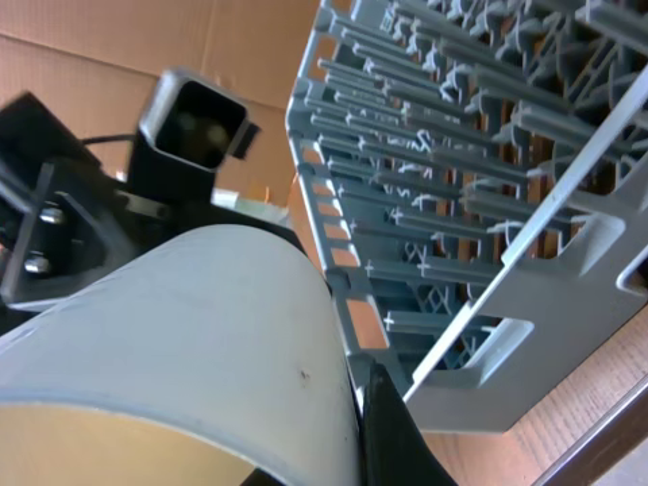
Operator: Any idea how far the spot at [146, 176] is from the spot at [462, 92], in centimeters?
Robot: 27.7 centimeters
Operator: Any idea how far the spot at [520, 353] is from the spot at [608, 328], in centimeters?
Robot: 5.2 centimeters
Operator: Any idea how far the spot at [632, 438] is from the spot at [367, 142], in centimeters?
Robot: 28.4 centimeters
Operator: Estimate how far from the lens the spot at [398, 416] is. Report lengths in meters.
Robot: 0.071 meters
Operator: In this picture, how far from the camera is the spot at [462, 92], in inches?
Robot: 15.0 inches
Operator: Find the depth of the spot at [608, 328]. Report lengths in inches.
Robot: 9.4 inches
